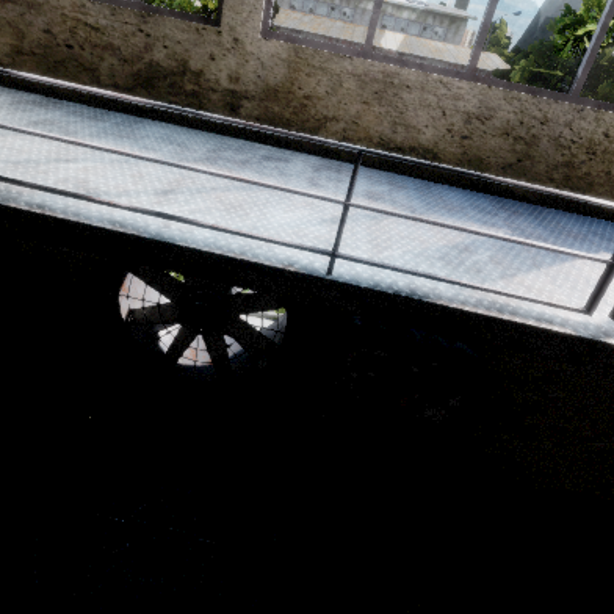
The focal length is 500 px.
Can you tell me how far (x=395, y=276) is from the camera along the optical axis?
2.76 meters

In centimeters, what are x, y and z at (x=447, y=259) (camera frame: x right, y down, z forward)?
(86, -31, 314)

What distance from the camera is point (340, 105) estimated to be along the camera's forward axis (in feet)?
14.7

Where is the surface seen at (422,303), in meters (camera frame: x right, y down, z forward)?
(0.58, -0.03, 2.60)

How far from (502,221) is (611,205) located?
1813 millimetres

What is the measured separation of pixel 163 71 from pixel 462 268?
3290 mm

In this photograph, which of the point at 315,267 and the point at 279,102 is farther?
the point at 279,102

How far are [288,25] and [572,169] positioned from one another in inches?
881

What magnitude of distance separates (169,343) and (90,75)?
3293mm

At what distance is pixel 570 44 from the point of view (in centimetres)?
1832

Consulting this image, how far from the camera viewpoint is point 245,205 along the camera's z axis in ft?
10.5

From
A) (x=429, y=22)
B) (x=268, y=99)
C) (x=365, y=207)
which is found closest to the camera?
(x=365, y=207)

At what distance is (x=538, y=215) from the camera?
447cm

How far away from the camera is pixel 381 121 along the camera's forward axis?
4515 mm

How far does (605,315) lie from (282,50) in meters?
3.28

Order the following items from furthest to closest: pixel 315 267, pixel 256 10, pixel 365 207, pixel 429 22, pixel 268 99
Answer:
pixel 429 22, pixel 268 99, pixel 256 10, pixel 315 267, pixel 365 207

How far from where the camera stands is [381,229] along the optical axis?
335cm

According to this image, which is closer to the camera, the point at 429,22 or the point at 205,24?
the point at 205,24

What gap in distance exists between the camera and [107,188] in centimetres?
299

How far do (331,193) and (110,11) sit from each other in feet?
8.67

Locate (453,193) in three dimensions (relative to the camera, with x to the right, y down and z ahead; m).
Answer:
(1.32, -1.04, 4.55)

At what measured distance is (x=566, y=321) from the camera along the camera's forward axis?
2.72 m

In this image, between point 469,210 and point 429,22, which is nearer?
point 469,210
